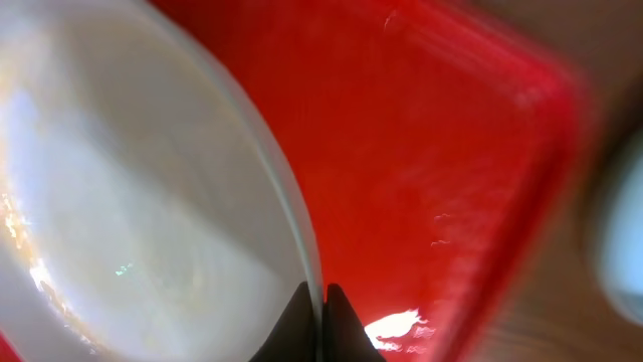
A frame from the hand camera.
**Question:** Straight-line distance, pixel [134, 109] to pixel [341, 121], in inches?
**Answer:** 4.2 in

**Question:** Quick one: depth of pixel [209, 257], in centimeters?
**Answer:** 11.9 cm

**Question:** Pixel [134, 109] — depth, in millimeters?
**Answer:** 118 mm

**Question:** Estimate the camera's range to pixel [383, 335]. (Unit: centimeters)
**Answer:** 21.9 cm

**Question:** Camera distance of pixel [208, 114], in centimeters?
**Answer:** 10.7 cm

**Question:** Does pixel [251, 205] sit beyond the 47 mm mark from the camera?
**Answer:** Yes

